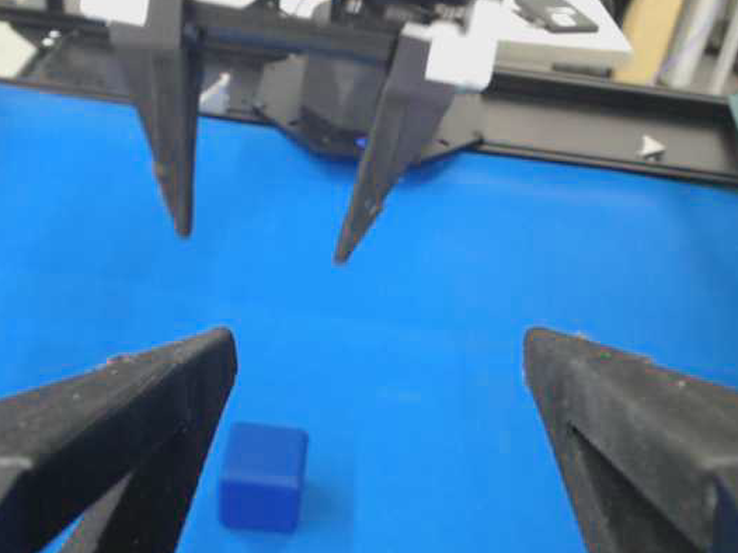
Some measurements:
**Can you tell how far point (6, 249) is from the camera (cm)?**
60.4 centimetres

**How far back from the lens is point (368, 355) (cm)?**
58.2 centimetres

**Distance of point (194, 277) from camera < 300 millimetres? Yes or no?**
no

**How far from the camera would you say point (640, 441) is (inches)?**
4.2 inches

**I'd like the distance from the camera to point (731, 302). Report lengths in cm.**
68.0 centimetres

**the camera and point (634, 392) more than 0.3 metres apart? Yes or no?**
no

